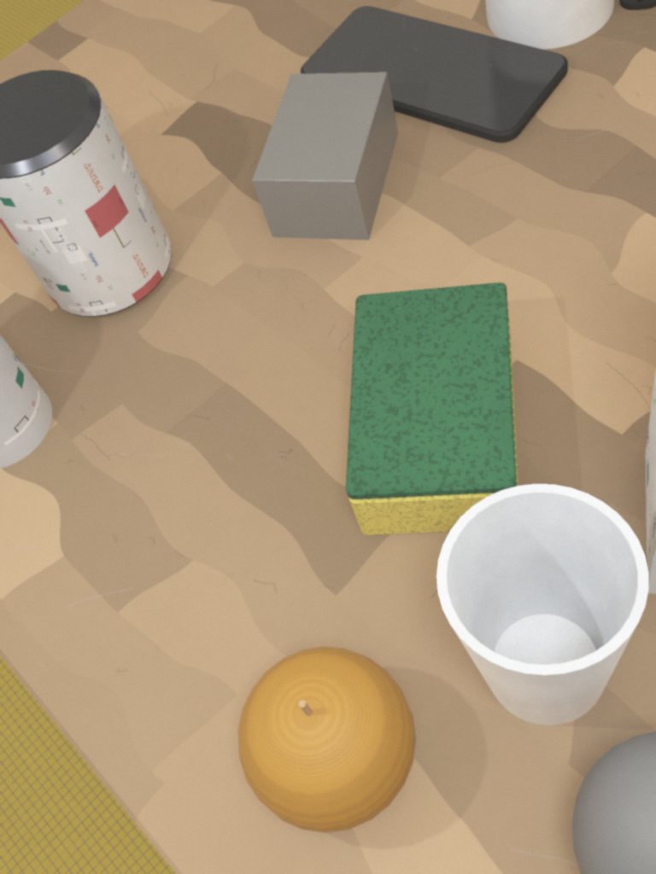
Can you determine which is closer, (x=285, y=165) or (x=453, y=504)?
(x=453, y=504)

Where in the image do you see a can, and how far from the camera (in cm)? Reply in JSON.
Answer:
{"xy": [76, 196], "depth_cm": 47.2}

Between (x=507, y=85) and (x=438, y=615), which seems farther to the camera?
(x=507, y=85)

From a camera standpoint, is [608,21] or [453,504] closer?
[453,504]

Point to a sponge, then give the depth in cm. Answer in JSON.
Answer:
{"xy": [430, 406], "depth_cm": 42.1}

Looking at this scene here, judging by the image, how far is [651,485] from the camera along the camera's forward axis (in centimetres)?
38.9

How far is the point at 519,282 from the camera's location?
49.7 cm

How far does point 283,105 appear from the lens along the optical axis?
54.1 cm

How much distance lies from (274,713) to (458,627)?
0.075m

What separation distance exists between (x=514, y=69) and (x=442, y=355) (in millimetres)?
230

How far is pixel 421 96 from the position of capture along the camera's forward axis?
574mm

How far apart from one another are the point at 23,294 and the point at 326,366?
194 mm

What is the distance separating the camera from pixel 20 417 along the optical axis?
0.486 m

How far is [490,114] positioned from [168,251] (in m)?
0.196

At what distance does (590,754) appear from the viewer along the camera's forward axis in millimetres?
370

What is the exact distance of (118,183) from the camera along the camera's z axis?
48.9cm

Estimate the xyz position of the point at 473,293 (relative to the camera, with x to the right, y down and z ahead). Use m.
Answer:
(0.066, -0.065, 0.449)

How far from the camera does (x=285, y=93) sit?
0.546 meters

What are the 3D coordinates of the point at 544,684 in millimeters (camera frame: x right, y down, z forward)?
(69, 79, 314)
